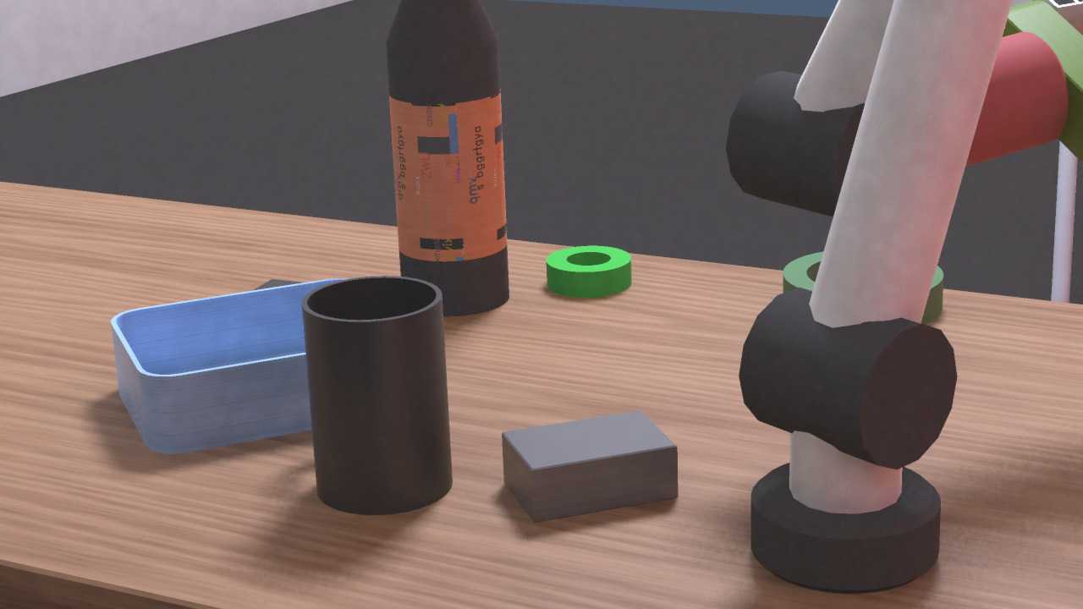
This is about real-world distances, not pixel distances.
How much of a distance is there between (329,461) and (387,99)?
4042 mm

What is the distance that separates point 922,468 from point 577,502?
0.197m

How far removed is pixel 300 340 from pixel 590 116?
3539 millimetres

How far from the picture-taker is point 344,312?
105.7 cm

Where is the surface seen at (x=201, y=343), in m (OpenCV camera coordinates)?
(-0.219, 0.025, 1.233)

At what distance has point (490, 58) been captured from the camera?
4.202ft

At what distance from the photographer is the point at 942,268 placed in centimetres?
353.4

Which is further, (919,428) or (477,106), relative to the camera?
(477,106)

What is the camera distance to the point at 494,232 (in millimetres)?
1317

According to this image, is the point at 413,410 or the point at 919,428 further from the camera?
the point at 413,410

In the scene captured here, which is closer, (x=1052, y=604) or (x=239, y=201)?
(x=1052, y=604)

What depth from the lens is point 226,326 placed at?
1235 mm

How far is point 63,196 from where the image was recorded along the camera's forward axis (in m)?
1.650

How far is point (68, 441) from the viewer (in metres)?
1.137

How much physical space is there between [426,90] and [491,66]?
0.158 ft

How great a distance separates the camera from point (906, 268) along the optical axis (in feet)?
2.956

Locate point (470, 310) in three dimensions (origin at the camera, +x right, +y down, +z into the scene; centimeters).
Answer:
(-4.9, 0.4, 132.2)

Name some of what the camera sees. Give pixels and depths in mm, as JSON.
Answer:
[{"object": "mug", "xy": [378, 394], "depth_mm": 1002}]
